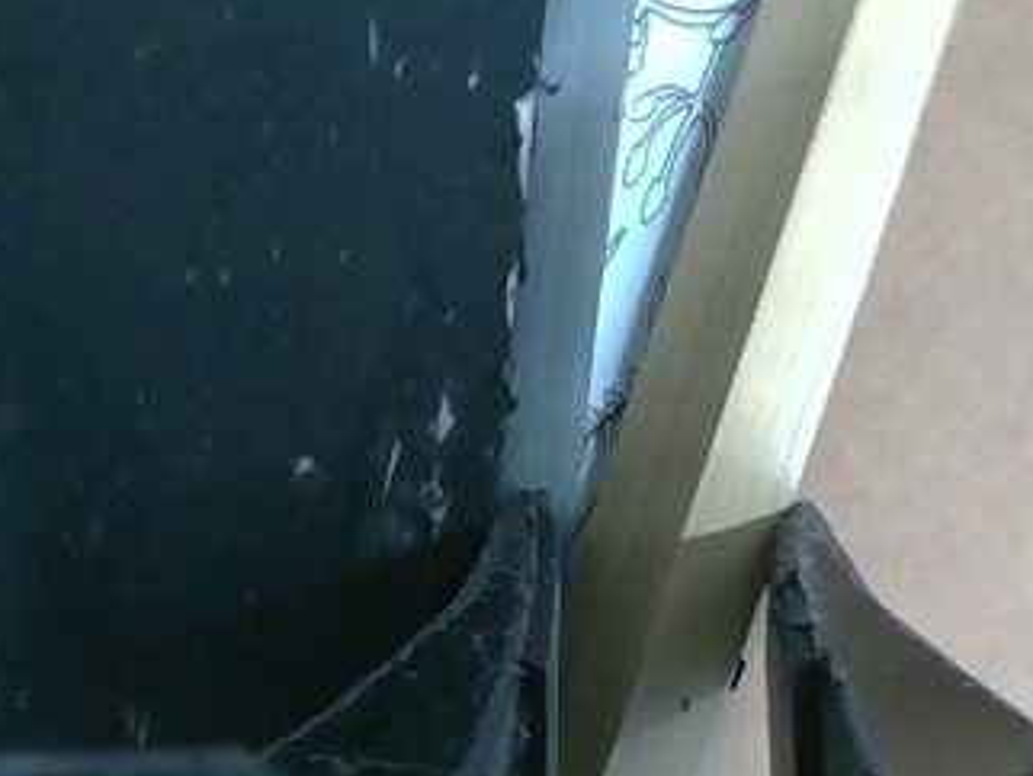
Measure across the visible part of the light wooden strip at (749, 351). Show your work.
Actual size ≈ 2.0 cm
Endpoints: (663, 323), (831, 378)
Size in pixels = √((831 − 663)² + (378 − 323)²) = 177 px
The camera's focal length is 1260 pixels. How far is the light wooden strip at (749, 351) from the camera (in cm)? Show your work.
Depth = focal length × actual size ÷ size in pixels = 1260 × 2.0 ÷ 177 = 14.2 cm
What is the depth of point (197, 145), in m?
0.10
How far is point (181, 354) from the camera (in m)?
0.10
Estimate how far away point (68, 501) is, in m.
0.10
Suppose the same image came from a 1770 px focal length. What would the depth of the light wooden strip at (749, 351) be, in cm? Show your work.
Depth = focal length × actual size ÷ size in pixels = 1770 × 2.0 ÷ 177 = 20.0 cm
